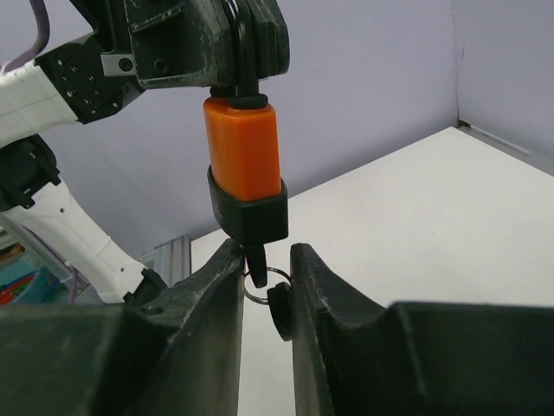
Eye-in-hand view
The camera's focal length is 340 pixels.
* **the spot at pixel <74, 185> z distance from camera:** 73 centimetres
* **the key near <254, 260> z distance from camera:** 12 centimetres
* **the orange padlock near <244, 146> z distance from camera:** 10 centimetres
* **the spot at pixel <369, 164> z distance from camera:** 82 centimetres
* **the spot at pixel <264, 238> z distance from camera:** 11 centimetres
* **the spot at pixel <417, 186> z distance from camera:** 70 centimetres
